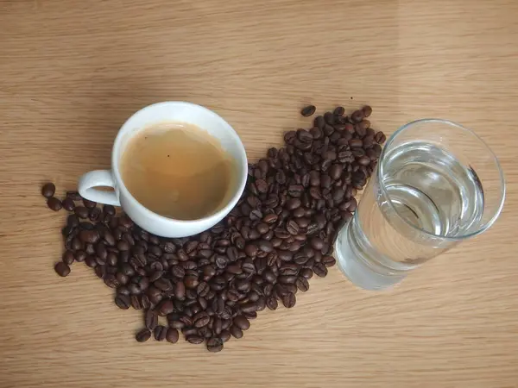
1. narrower than 10 cm, the cup rim at column 156, row 215?
Yes
2. How wide is the clear glass of water at column 420, row 202, for grasping purposes? Use centimeters. Just the number.
6.2
3. In the real world, how wide is the glass rim at column 489, row 153? Use centimeters. Just the number.
6.7
